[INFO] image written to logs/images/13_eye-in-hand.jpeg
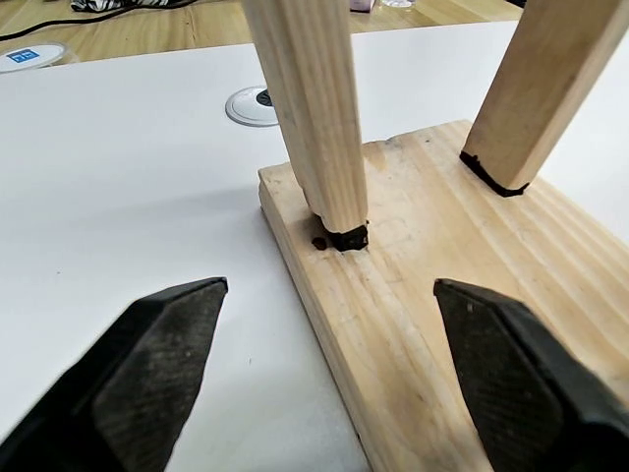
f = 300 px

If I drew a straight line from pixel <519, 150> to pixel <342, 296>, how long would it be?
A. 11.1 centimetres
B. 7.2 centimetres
A
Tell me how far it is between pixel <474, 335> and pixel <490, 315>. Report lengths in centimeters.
1.0 centimetres.
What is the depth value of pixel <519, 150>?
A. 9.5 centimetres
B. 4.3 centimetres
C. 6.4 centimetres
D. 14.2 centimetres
D
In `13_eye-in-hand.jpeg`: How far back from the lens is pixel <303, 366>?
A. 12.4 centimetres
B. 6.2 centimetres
A
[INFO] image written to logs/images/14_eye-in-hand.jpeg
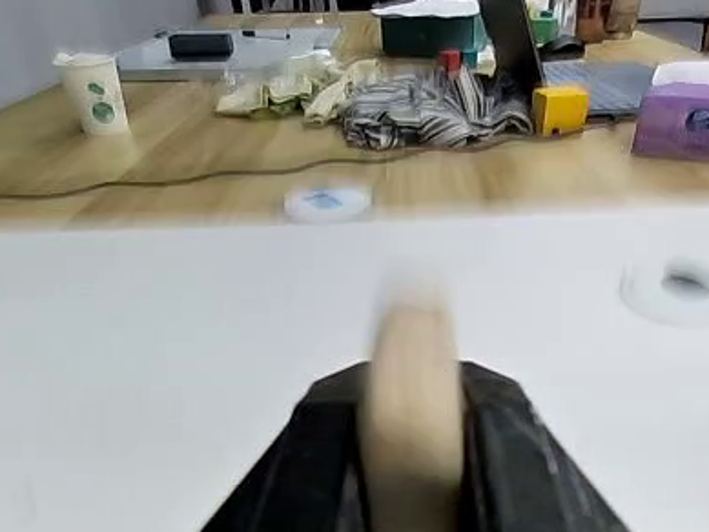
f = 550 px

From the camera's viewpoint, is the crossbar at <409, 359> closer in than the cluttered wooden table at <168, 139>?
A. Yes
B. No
A
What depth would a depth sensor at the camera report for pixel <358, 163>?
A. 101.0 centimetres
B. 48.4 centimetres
B
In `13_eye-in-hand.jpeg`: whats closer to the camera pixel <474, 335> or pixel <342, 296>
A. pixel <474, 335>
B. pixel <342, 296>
A
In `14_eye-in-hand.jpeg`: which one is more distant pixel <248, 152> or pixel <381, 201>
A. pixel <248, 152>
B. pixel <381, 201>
A
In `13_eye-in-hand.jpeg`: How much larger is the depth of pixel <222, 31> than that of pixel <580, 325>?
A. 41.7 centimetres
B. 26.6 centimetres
B
